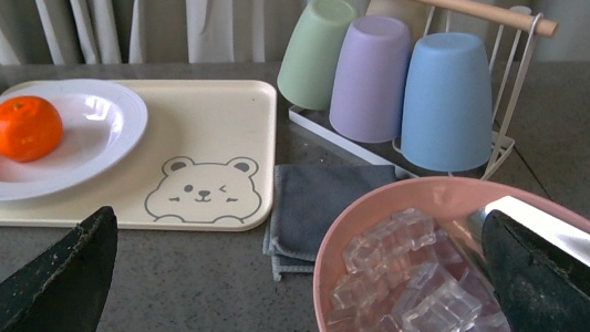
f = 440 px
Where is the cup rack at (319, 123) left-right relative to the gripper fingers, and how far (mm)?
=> Right: 59 millimeters
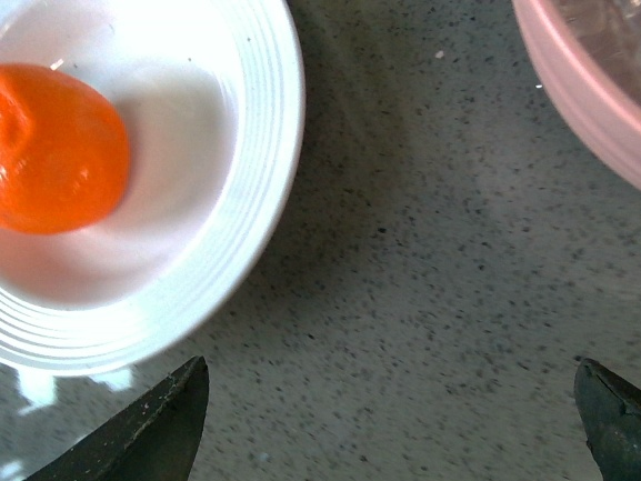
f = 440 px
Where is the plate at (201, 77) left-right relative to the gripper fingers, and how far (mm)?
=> Left: 83 millimeters
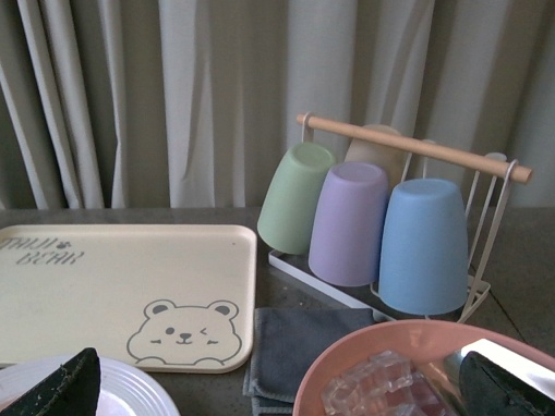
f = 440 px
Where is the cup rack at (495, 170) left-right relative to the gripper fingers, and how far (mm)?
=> Right: 205 millimeters
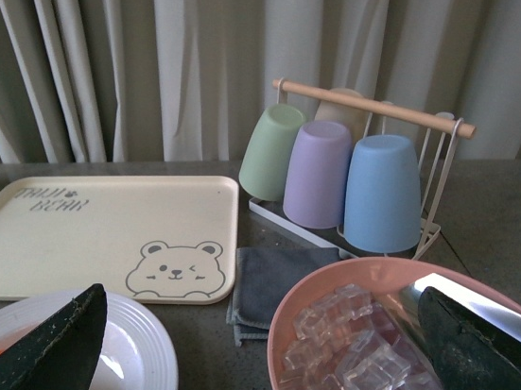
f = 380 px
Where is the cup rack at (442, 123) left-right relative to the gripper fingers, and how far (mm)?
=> Right: 198 millimeters
